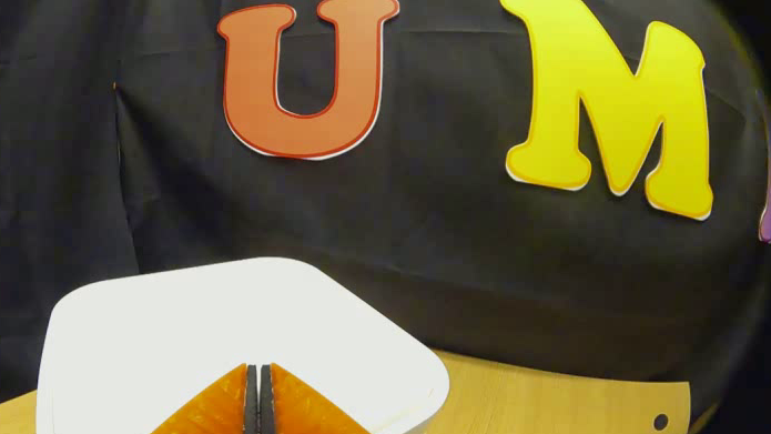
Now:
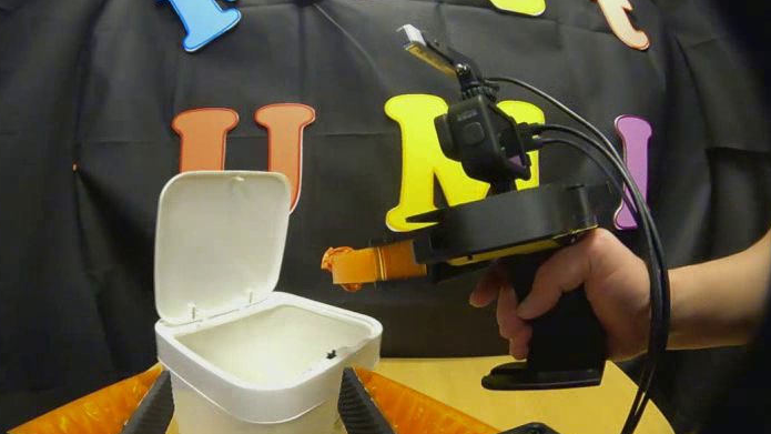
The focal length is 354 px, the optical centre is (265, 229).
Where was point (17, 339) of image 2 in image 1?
[46, 274]
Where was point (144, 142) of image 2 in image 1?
[188, 51]
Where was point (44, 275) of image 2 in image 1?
[79, 207]
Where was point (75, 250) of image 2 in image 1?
[117, 179]
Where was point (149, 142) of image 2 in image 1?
[192, 51]
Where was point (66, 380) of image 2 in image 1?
hidden
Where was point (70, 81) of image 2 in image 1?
out of view
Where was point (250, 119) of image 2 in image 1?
[311, 14]
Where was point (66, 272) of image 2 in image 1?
[105, 204]
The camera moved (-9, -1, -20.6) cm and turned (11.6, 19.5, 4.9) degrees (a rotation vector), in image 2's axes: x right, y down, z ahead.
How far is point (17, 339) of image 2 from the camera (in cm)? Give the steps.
Same point in image 1: (46, 274)
Lens distortion: too large to triangulate
Depth ≈ 65.9 cm
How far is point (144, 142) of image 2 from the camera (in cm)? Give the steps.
Same point in image 1: (188, 51)
Lens distortion: too large to triangulate
Depth ≈ 76.6 cm
